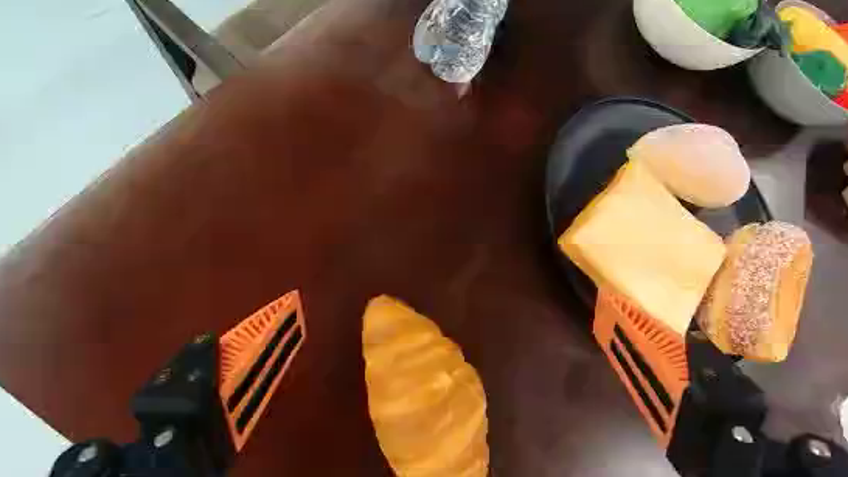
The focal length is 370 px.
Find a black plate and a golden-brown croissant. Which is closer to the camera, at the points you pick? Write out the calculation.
Black plate: pixel (576, 140), depth ≈ 34.2 cm
Golden-brown croissant: pixel (427, 420), depth ≈ 20.0 cm
Compare the depths: 20.0 < 34.2
Closer: golden-brown croissant
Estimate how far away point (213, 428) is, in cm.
11.3
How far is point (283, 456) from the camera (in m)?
0.212
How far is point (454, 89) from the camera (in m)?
0.333
